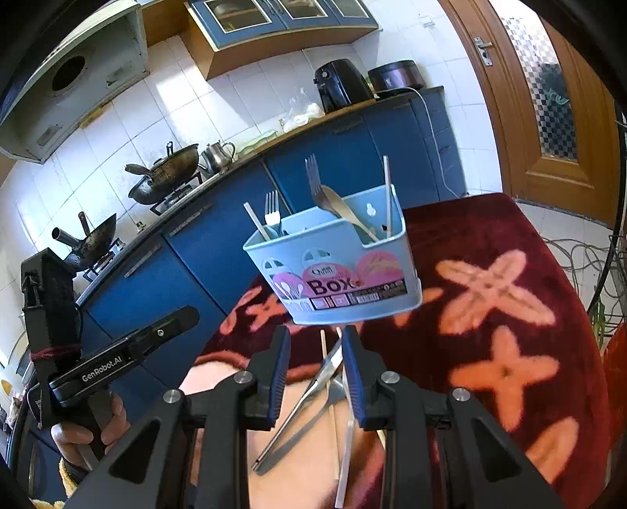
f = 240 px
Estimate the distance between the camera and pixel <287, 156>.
72.0 centimeters.

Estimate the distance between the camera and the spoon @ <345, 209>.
27.1 centimeters.

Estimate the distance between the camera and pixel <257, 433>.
22.0 centimeters.

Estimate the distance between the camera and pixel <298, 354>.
29.5 centimeters.

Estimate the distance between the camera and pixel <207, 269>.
69.5 centimeters.

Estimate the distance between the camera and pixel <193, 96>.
85.7 centimeters.

